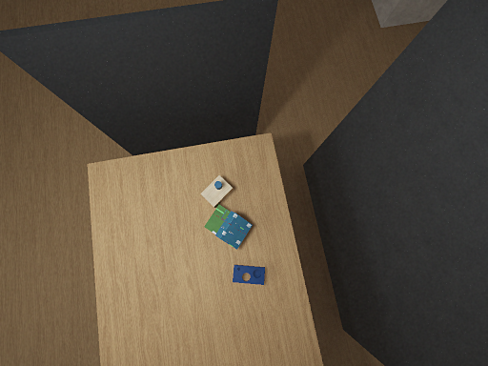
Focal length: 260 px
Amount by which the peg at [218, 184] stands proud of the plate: 1.3 inches
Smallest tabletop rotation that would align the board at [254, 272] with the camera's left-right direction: 5°
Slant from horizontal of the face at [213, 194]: 3°
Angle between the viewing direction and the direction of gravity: 12°
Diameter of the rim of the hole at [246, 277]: 1.1 inches
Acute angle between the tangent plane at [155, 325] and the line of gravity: 90°
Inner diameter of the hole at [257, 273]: 1.1 inches
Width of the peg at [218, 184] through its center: 0.9 inches
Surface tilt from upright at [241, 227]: 57°
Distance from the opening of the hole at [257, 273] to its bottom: 0.5 inches
